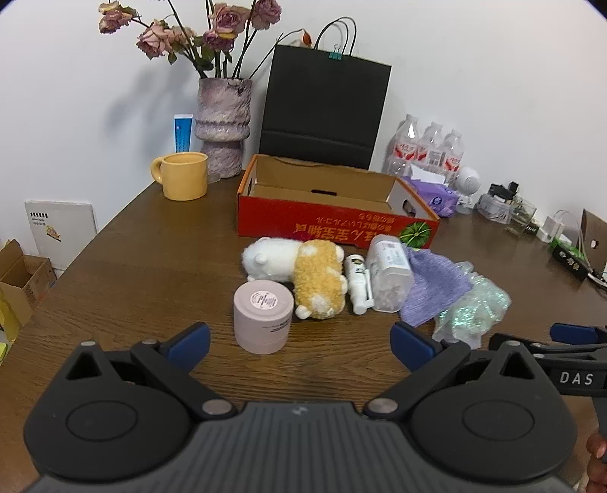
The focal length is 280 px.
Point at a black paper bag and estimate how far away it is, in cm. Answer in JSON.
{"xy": [323, 110], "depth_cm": 55.1}
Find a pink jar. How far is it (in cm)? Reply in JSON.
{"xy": [263, 317], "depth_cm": 23.7}
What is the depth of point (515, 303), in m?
0.389
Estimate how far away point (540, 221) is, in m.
0.776
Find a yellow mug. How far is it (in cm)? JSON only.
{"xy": [184, 175], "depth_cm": 48.7}
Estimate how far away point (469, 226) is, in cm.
64.5
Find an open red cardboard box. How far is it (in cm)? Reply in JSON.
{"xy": [334, 228], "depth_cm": 43.1}
